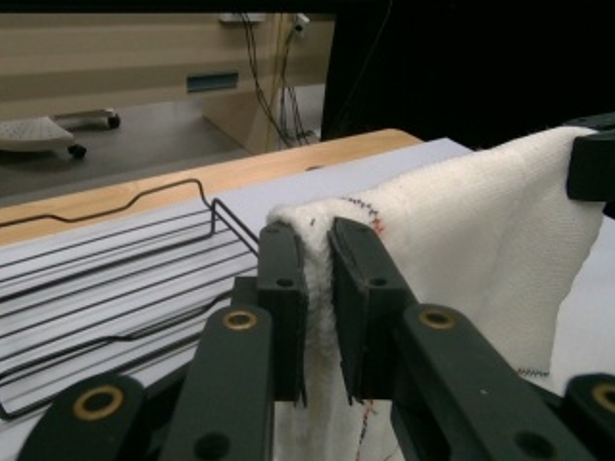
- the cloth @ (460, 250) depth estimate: 12.9 cm.
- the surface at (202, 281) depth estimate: 35.3 cm.
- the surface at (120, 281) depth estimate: 33.8 cm.
